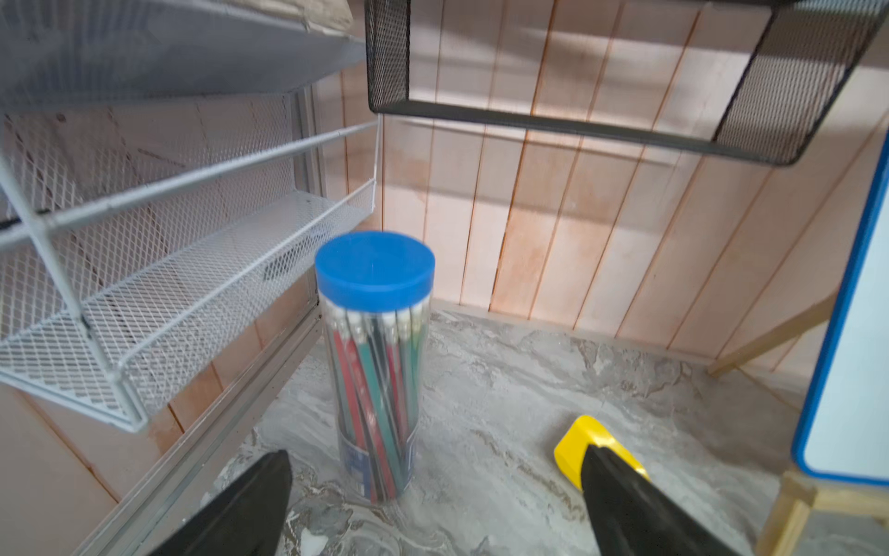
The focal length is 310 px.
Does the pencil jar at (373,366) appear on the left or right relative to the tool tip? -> Left
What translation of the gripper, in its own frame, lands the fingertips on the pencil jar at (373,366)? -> 3.6 centimeters to the left, 3.2 centimeters down, 7.8 centimeters forward
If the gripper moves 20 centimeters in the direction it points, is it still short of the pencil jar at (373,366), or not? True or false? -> False
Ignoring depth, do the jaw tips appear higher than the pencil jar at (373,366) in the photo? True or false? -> False
